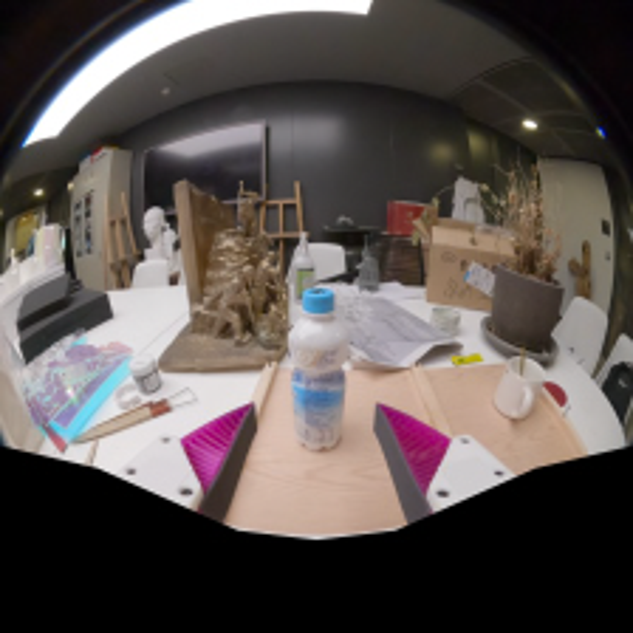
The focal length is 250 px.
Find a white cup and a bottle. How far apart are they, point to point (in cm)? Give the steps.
White cup: at (515, 397), depth ≈ 28.1 cm
Bottle: at (317, 343), depth ≈ 23.1 cm
Difference across the image ≈ 33.6 cm
Depth difference = 28.1 − 23.1 = 5.0 cm
Straight-line distance = √(difference across the image² + depth difference²) = √(33.6² + 5.0²) = 34.0 cm
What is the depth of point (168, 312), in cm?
76.8
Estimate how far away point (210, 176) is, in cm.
203.0
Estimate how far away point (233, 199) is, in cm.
213.8
